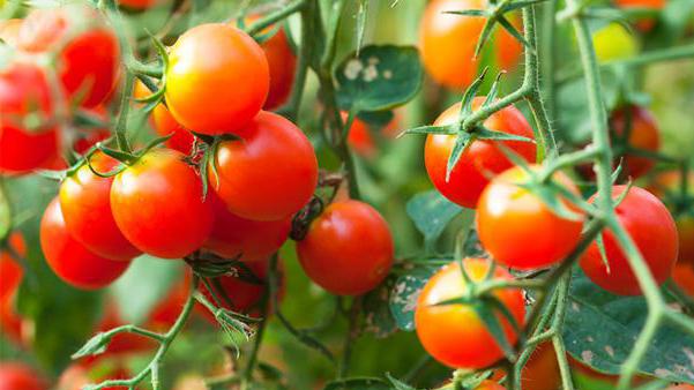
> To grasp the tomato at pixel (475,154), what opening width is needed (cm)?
3.0
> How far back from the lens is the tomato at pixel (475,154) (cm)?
38.5
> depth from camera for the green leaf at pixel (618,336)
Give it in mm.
430
